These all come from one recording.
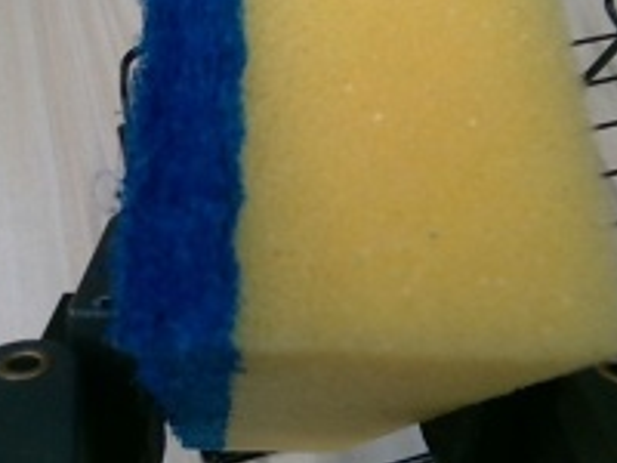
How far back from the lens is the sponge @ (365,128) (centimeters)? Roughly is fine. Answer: 5
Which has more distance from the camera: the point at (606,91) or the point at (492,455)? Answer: point at (606,91)
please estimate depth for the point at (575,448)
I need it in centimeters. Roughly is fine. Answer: 7
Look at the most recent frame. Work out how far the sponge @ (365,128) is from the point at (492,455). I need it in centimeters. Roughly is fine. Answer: 5
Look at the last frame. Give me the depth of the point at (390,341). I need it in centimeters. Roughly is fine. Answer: 5
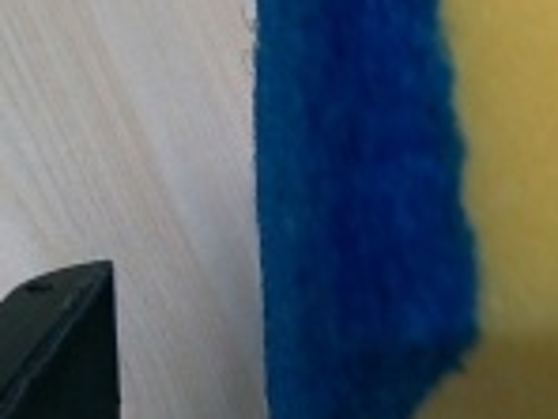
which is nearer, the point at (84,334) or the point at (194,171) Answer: point at (84,334)
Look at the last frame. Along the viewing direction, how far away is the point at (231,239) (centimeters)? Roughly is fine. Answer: 16
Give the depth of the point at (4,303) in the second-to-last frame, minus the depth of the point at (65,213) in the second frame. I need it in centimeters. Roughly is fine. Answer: 6
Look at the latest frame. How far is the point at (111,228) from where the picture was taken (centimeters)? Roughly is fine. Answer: 16
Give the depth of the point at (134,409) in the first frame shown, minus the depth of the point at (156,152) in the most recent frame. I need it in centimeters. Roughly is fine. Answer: -10
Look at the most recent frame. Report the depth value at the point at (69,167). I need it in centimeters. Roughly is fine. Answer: 17
